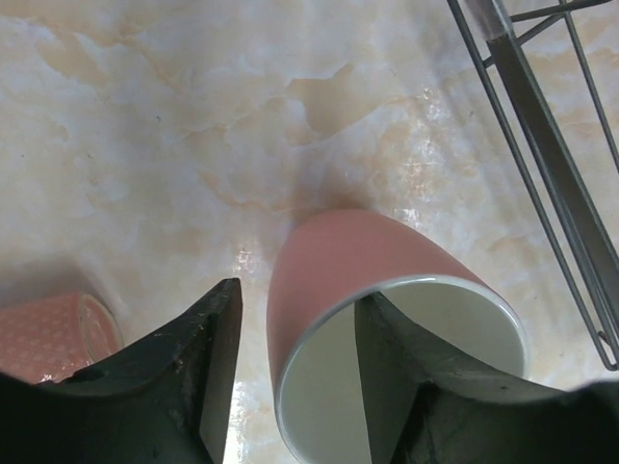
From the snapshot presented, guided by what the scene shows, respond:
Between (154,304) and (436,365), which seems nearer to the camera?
(436,365)

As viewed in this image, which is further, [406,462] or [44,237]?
[44,237]

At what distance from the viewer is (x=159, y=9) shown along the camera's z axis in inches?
7.23

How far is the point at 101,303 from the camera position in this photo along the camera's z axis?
22.2cm

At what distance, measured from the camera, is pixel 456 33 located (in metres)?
0.205

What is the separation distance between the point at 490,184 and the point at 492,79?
5.2 cm

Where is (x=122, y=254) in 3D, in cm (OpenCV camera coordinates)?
(-9.1, 1.1, 21.6)

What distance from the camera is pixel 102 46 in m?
0.185

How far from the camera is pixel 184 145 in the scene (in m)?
0.203

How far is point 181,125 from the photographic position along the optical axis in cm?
20.0

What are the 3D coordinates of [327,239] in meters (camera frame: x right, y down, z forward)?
(0.007, 0.003, 0.173)

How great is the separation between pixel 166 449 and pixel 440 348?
2.15 inches

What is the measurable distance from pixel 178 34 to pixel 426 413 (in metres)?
0.179

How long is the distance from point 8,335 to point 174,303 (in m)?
0.074

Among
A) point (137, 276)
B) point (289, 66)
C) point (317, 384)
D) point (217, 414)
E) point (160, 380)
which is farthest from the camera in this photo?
point (137, 276)

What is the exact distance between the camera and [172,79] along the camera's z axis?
0.193 m

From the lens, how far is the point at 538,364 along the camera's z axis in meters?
0.280

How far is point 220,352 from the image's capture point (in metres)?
0.108

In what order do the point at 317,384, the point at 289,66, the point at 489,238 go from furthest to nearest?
the point at 489,238, the point at 289,66, the point at 317,384

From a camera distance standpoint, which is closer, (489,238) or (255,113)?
(255,113)

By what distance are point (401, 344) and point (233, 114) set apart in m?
0.144

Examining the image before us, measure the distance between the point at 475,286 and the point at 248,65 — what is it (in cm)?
13.3

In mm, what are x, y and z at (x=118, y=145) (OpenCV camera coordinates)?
(-86, -39, 199)
